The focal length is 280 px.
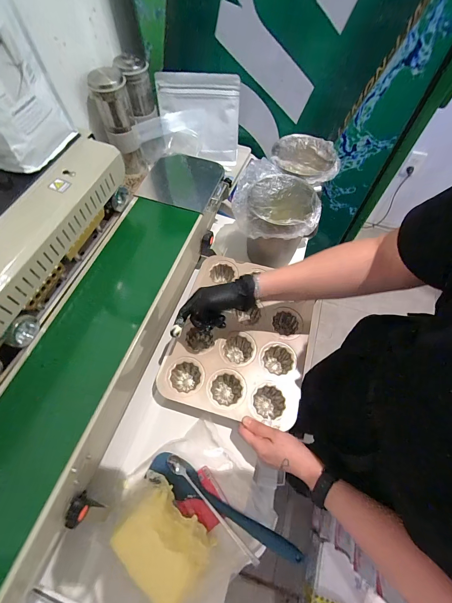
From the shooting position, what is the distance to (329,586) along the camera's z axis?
2.920 ft

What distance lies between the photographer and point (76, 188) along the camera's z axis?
17.06 inches

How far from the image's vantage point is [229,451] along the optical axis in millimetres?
486

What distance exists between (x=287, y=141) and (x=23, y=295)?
60.2 cm

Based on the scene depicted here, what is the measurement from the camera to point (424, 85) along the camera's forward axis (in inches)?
23.31

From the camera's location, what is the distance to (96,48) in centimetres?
66.0

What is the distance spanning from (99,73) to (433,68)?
69.7cm

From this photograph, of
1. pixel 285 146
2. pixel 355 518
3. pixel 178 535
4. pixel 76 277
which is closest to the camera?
pixel 355 518

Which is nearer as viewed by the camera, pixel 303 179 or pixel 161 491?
pixel 161 491

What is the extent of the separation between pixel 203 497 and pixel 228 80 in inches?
32.22

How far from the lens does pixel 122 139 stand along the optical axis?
69.8cm

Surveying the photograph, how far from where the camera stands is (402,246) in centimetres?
37.4

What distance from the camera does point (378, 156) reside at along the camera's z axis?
0.717 m

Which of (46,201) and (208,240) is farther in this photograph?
(208,240)

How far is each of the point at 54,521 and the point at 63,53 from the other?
2.751 ft

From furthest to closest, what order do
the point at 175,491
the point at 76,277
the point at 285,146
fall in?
the point at 285,146, the point at 76,277, the point at 175,491

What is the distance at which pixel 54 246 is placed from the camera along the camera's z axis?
41.2 centimetres

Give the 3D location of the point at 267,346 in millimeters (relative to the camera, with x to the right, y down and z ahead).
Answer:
(81, 88, 536)

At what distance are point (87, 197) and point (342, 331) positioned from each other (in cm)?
115.1

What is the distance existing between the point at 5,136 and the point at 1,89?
54 mm

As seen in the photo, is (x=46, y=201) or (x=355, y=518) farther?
(x=46, y=201)

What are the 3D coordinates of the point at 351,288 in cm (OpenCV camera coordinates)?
(19.1, -1.9, 42.0)

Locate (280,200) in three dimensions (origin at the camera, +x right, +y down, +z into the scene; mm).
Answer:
(109, -203, 556)
